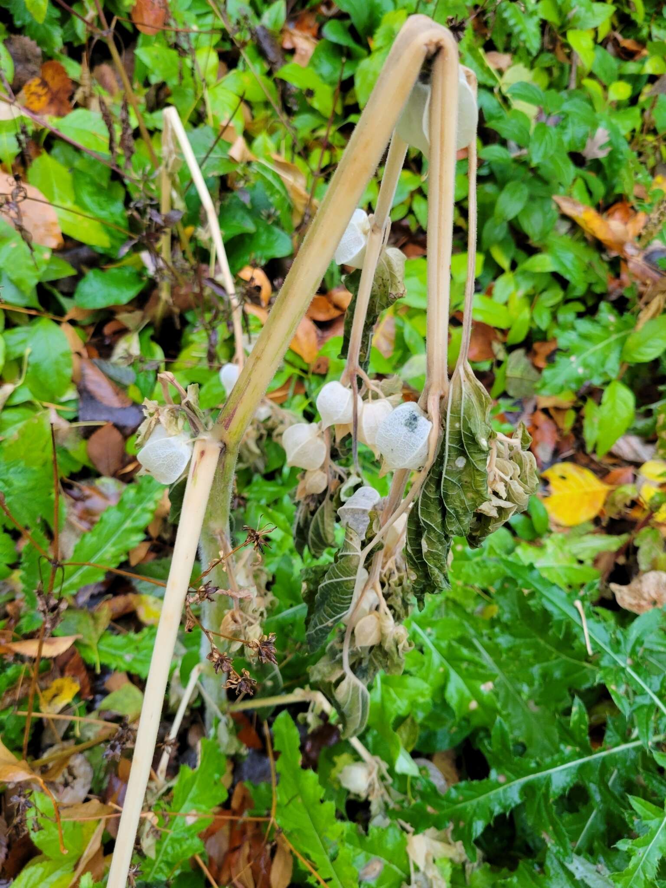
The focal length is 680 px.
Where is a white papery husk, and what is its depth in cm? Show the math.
Location: (421, 116)
Edges: (396, 127), (476, 106)
Span in the image = √((476 - 396)² + (127 - 106)²) = 83 px
Real span ≈ 3.0 cm
Distance = focal length × real span / span in the image = 680 × 3.0 / 83 = 24.6 cm
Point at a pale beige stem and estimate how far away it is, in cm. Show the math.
Location: (334, 214)
Edges: (224, 434), (430, 22)
Span in the image = √((430 - 224)² + (434 - 22)²) = 461 px
Real span ≈ 16.4 cm
Distance = focal length × real span / span in the image = 680 × 16.4 / 461 = 24.2 cm
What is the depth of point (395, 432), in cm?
26.9
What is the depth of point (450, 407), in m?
0.269
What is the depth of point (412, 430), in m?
0.268
